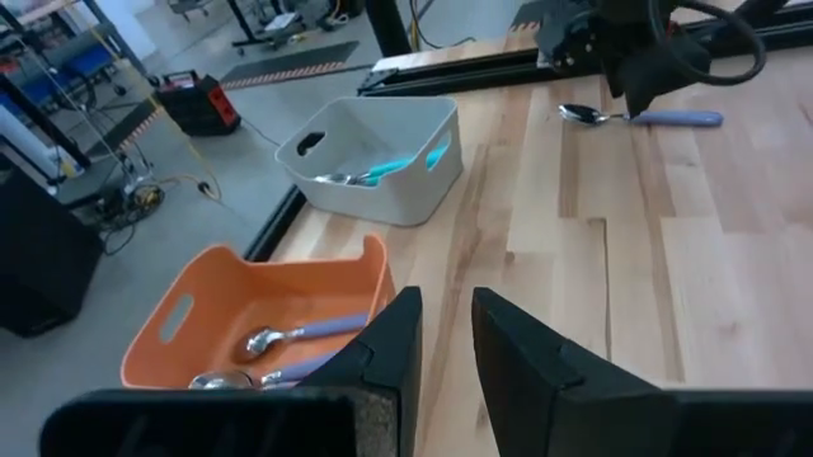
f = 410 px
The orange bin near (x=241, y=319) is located 35.8 centimeters from the end effector's fingertips.
